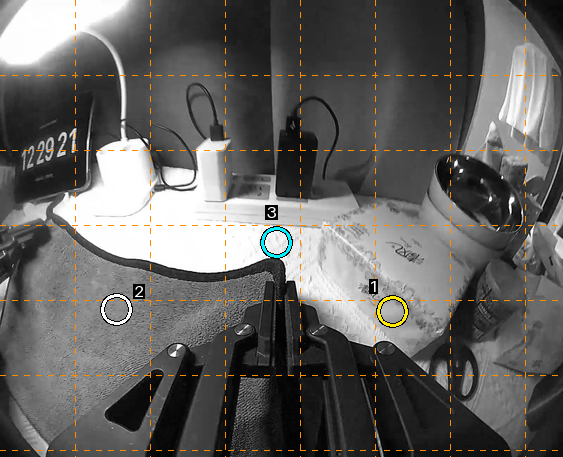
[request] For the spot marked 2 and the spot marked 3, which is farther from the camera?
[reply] spot marked 3
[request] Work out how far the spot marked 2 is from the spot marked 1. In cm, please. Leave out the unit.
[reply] 21
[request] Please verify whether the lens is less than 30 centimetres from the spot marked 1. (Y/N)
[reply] Y
